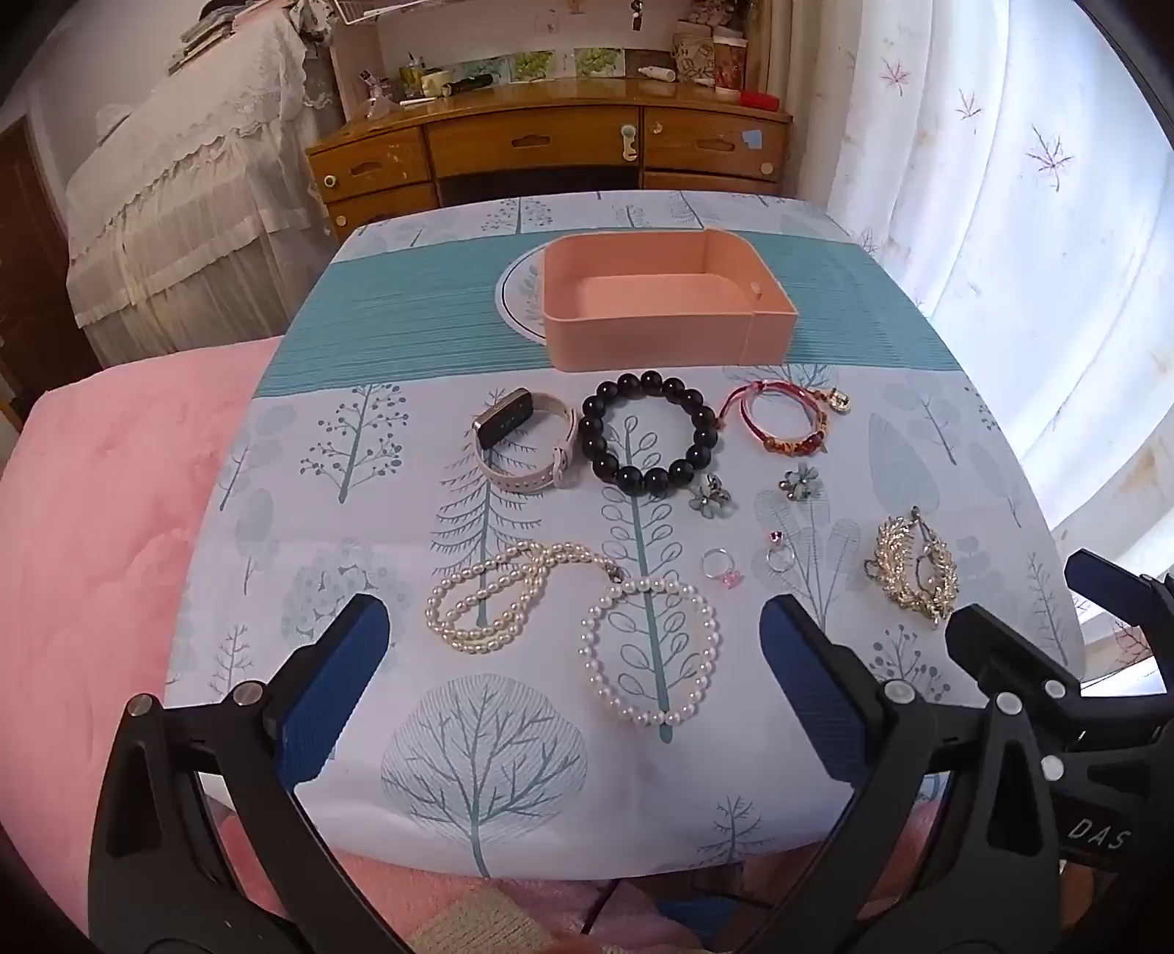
Operator: Judging by the image, how wide do you think the pink-strapped smartwatch at x=515, y=409 is (cm)? No need to be exact.
Robot: approx. 6 centimetres
Operator: What's the straight distance from the pink-strapped smartwatch at x=515, y=409 over to the wooden dresser at x=633, y=133 (cm)? No need to be exact.
Robot: approx. 89 centimetres
Operator: Which of the pink-strapped smartwatch at x=515, y=409 or the pink tray at x=625, y=299 is the shorter distance from the camera?
Robot: the pink-strapped smartwatch
